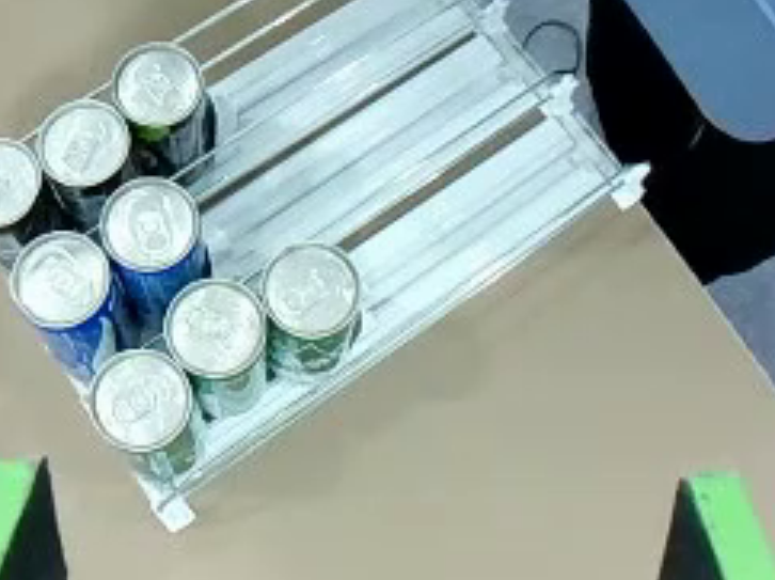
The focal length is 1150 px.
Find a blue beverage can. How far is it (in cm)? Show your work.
Pixel: (62, 280)
Opposite edges: (38, 328), (110, 275)
Apparent span = √((110 - 38)² + (328 - 275)²) = 89 px
Physical span ≈ 4.6 cm
Depth = focal length · physical span / apparent span = 1150 · 4.6 / 89 = 59.4 cm
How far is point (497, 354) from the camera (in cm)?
71.7
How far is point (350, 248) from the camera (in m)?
0.736
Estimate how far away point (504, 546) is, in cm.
67.4
